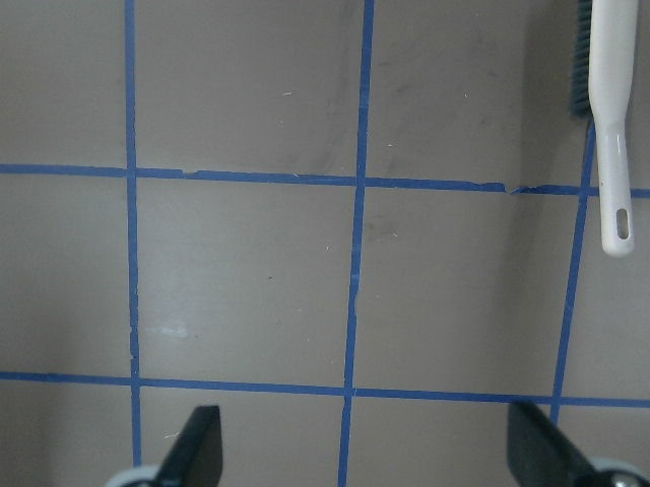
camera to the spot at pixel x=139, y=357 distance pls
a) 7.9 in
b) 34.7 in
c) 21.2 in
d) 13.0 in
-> c)
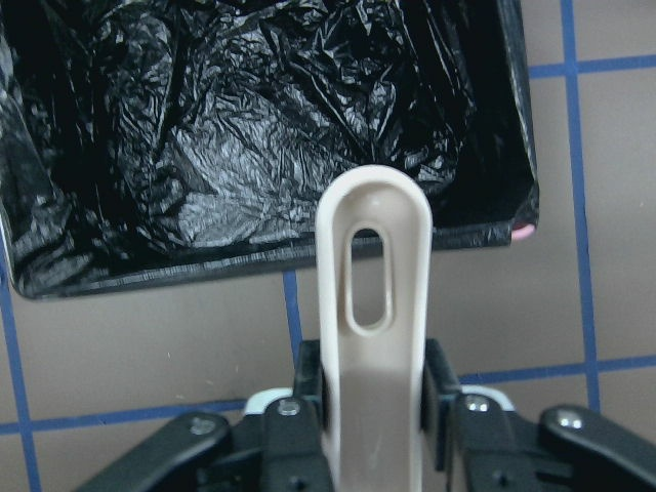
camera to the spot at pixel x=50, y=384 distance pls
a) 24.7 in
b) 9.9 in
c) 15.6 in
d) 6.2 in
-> c)
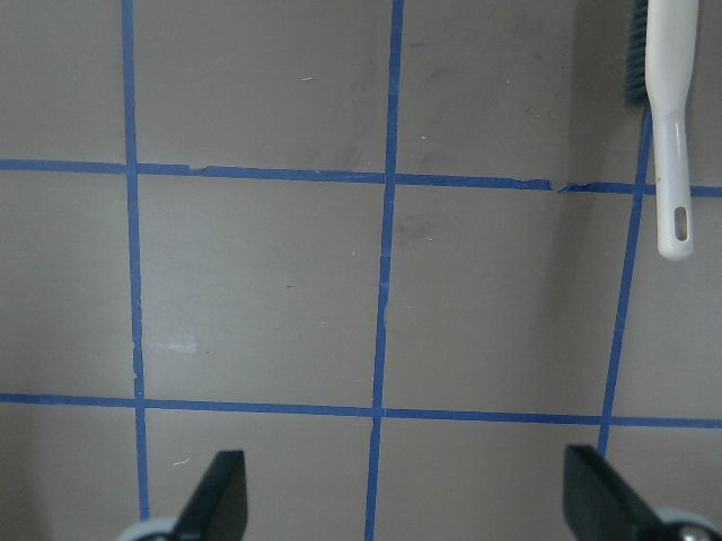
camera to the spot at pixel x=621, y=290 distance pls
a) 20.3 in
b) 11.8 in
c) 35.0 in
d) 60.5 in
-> a)
